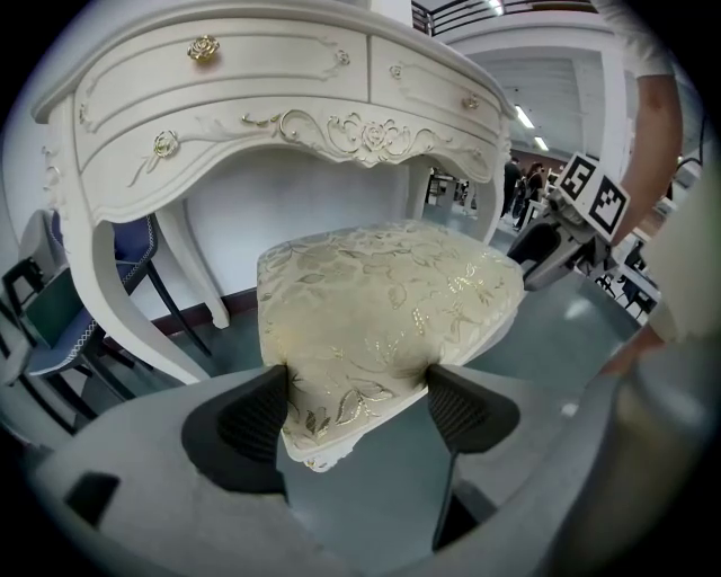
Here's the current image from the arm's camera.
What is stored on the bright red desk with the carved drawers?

The desk is white, not red.

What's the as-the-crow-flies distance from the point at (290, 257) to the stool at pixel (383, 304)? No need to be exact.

90 mm.

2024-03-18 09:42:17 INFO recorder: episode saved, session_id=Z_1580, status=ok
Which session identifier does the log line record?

The log line records the session identifier Z_1580.

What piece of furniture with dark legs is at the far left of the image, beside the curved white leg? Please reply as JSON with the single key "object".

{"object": "chair"}

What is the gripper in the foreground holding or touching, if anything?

A stool with a floral-patterned seat.

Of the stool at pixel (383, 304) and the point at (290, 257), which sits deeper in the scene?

The point at (290, 257).

